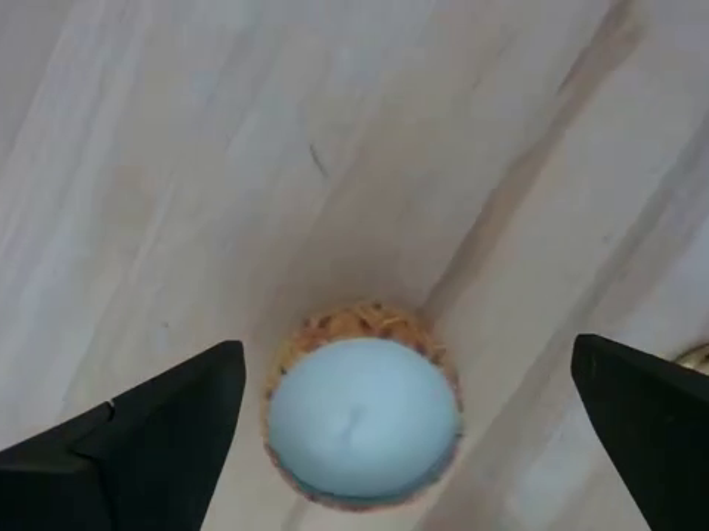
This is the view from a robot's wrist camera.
Give me the difference in range between the spot at column 387, row 345 and the spot at column 52, row 440, the first being farther. (in inches) 2.8 inches
If I'm looking through this camera, how far away is the spot at column 3, row 369? (in inches) 6.8 inches
I'd like the distance from the camera to the spot at column 294, row 192. (in inches) 6.1 inches
Depth reading at the spot at column 315, row 469? (in inches) 5.7 inches
From this vantage point, how far off is the spot at column 460, row 220? (in inches) 6.2 inches
Less than 20 inches from the camera: is that where the spot at column 185, row 311 is? (yes/no) yes
If you measured straight from the spot at column 315, row 469 to the spot at column 185, row 311 with a ruler, what would you get? (in inches) 2.7 inches
Distance between the spot at column 460, row 220 and the spot at column 294, row 192 please
(in inches) 2.2 inches
